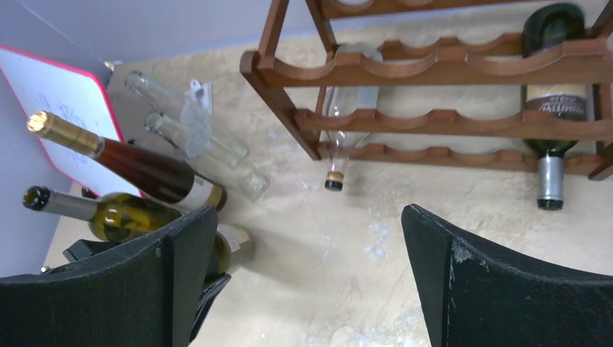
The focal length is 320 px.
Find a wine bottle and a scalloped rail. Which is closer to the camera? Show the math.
Wine bottle: pixel (160, 175), depth ~ 46.5 cm
Scalloped rail: pixel (530, 124), depth ~ 34.4 cm
Compare the depths: 34.4 < 46.5
Closer to the camera: scalloped rail
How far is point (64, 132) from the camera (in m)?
0.351
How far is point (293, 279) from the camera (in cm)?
52.3
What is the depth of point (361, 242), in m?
0.507
